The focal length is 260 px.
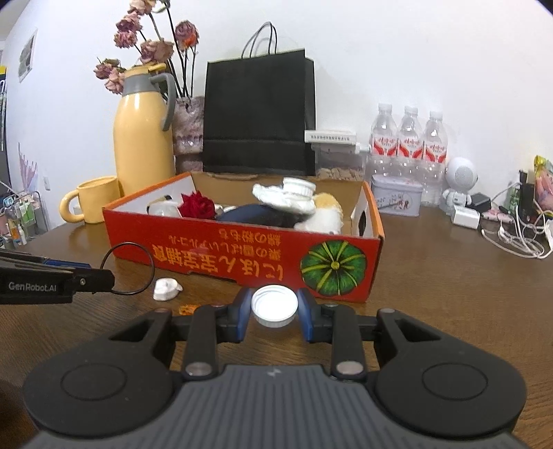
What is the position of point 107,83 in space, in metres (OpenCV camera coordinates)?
(-0.415, -0.367, 0.451)

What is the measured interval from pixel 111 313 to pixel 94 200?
0.320 meters

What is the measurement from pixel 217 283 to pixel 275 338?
95mm

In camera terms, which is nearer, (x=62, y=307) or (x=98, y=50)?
(x=62, y=307)

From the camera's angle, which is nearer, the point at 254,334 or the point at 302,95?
the point at 254,334

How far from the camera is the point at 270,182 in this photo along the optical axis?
0.444m

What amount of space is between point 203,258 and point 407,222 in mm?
374

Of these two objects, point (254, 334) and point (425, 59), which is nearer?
point (254, 334)

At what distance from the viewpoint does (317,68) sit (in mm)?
525

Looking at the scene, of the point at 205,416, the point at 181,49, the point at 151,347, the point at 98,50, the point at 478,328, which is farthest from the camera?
the point at 98,50

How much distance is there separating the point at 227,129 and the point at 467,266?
0.541 m

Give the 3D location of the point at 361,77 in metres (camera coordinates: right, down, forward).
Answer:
(0.200, -0.366, 0.504)

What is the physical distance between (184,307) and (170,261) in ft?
0.236

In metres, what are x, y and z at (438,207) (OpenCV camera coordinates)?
(0.388, -0.060, 0.529)

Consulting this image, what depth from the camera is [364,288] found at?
22.4 centimetres

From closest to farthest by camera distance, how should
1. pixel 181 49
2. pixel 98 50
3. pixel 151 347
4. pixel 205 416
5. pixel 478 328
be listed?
pixel 205 416
pixel 151 347
pixel 478 328
pixel 181 49
pixel 98 50

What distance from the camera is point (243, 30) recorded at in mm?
525

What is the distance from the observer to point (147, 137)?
1.498 ft

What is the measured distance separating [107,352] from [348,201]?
413 mm

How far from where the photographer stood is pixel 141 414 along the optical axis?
0.120 ft

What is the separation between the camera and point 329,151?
47.8cm

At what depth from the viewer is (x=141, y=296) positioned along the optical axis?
23.7cm

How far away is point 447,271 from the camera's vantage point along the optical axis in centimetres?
28.1
